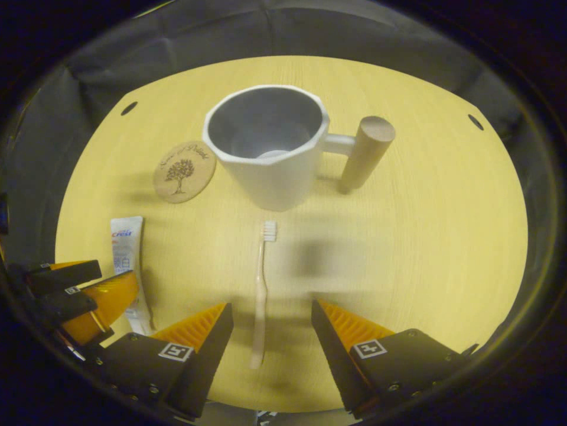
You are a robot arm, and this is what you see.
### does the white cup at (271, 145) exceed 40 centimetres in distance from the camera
No

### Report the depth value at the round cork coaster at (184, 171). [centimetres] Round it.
21

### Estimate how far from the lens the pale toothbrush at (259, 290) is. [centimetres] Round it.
17

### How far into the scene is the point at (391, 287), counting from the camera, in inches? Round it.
6

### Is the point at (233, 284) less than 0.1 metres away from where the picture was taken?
No

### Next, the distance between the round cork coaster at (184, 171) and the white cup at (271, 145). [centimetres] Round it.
12

